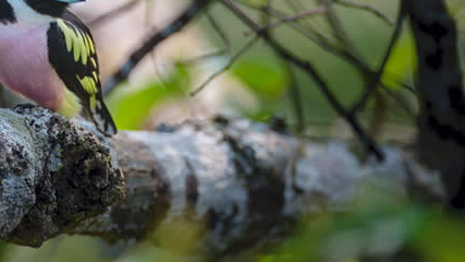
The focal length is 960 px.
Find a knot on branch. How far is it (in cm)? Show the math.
Pixel: (68, 179)
Opposite edges: (39, 245), (82, 126)
Apparent size = √((82 − 39)² + (245 − 126)²) = 127 px
True size ≈ 8.0 cm
Distance = focal length × true size / apparent size = 960 × 8.0 / 127 = 60.5 cm
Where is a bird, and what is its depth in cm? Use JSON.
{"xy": [43, 39], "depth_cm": 63.7}
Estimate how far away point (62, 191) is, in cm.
61.0
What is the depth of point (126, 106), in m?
0.906
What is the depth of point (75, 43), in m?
0.648
